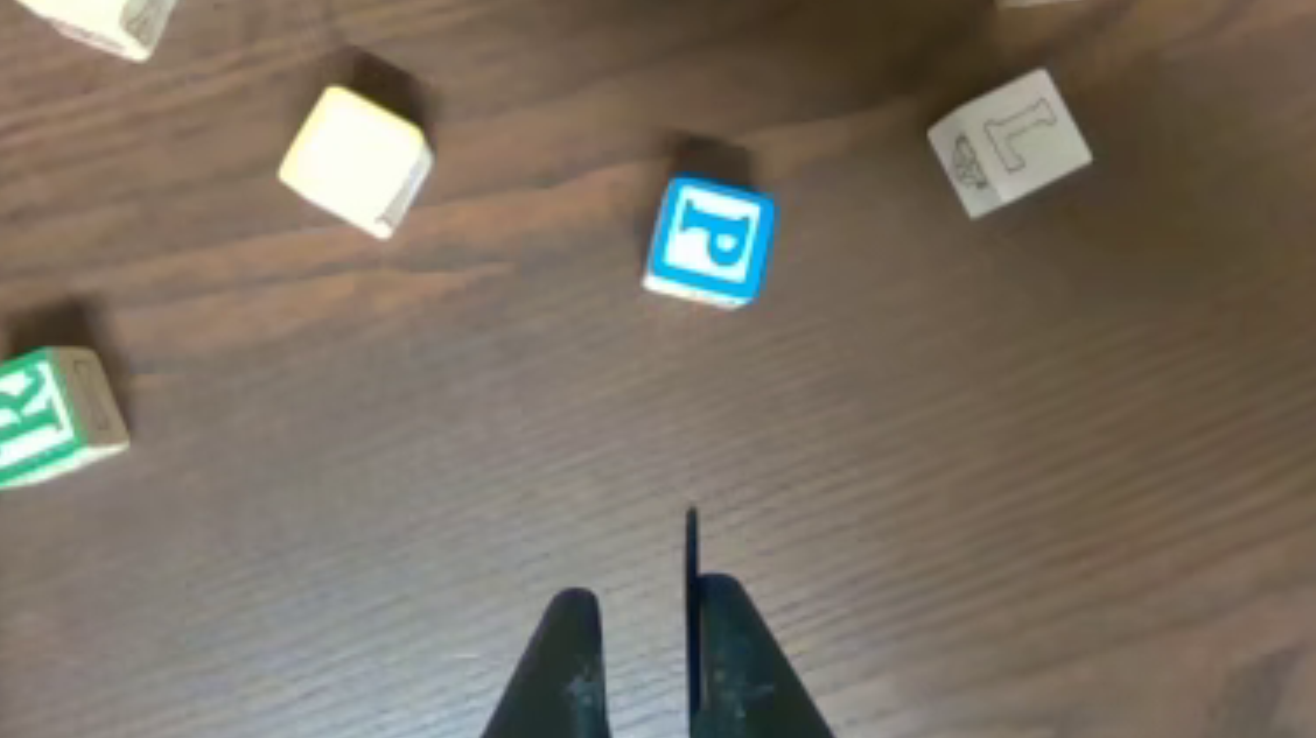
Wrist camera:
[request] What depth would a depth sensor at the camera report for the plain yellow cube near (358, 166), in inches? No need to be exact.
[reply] 12
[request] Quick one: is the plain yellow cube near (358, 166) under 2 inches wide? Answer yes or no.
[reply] yes
